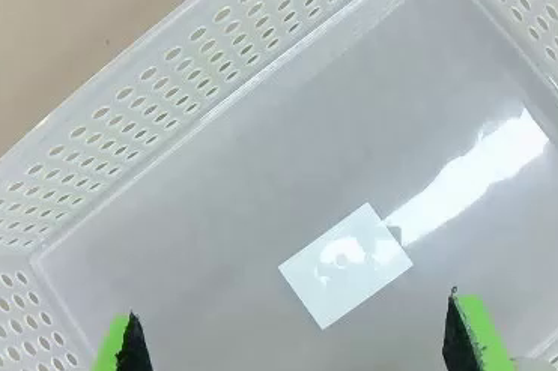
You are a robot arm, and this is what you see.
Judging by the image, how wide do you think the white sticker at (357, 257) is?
3.5 cm wide.
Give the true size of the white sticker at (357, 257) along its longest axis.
About 5.1 cm.
